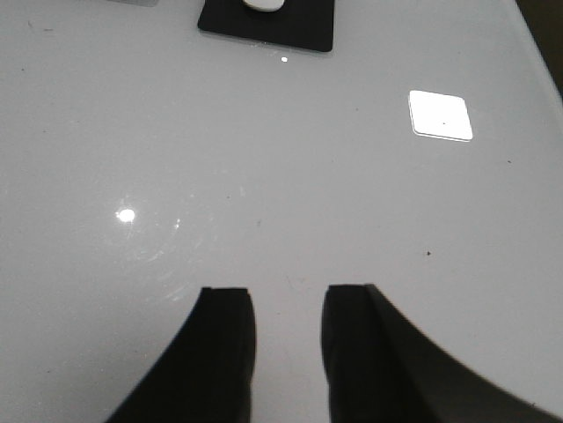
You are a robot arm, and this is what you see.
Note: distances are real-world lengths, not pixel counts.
From the spot at x=545, y=117 to the spot at x=496, y=14 it is 0.210 m.
From the spot at x=135, y=92 to the spot at x=449, y=113 it is 0.342 m.
From the spot at x=467, y=83 to the spot at x=473, y=311 it is 0.298 m.
The depth of the spot at x=467, y=83 is 0.528 m.
Looking through the camera, the spot at x=496, y=14 is about 0.631 m away.
The image puts the spot at x=108, y=115 at a depth of 0.420 m.
The distance from the camera to the spot at x=545, y=117 comes out to 0.510 m.
Of the spot at x=473, y=311 and the spot at x=449, y=113, the one in front from the camera's view is the spot at x=473, y=311.
